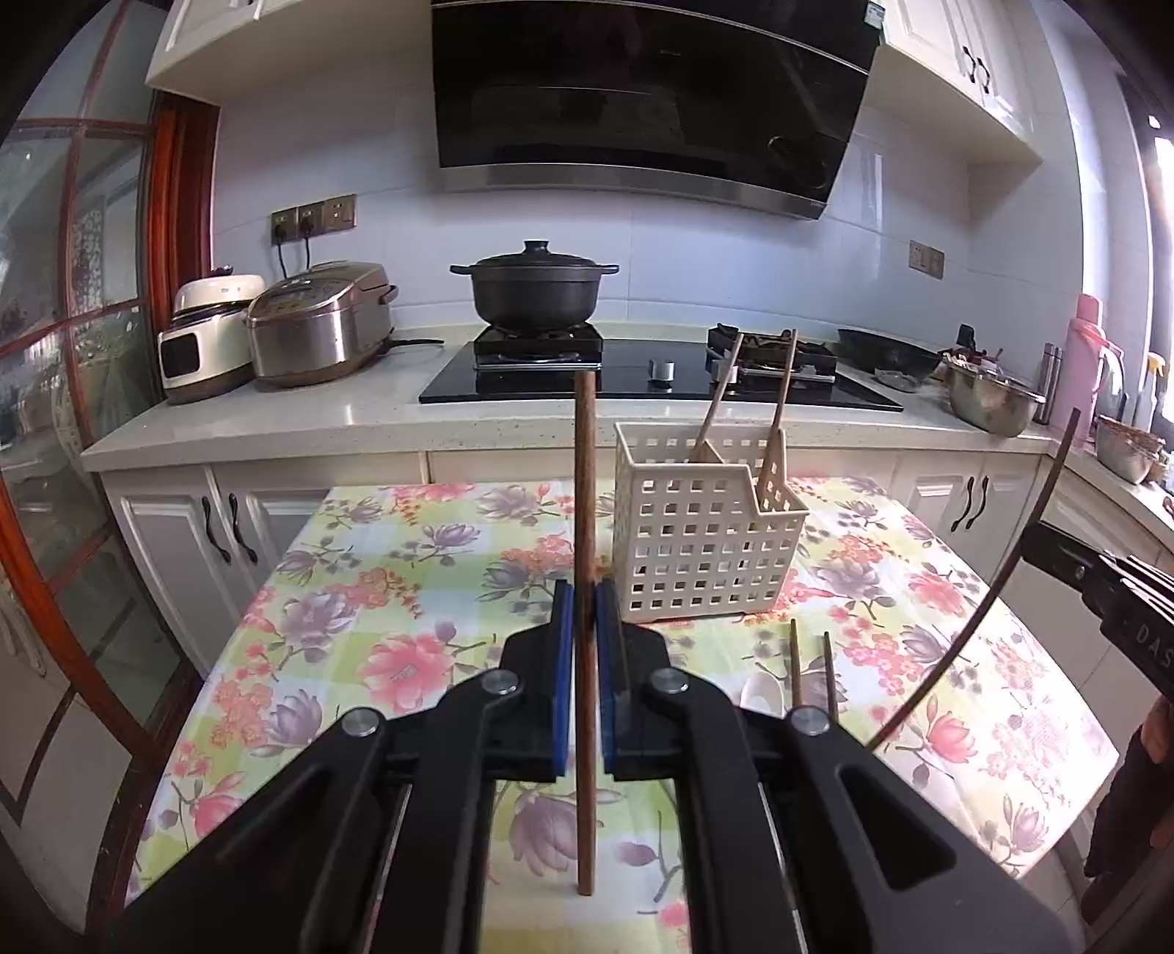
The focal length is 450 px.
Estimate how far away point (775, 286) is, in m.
1.049
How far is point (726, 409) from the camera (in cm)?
59.1
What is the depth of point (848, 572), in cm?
42.2
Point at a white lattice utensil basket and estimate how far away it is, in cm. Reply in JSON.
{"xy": [695, 544], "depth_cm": 32.8}
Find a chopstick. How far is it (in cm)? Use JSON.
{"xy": [723, 382], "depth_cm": 36.5}
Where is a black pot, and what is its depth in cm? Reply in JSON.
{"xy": [536, 289], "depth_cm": 67.0}
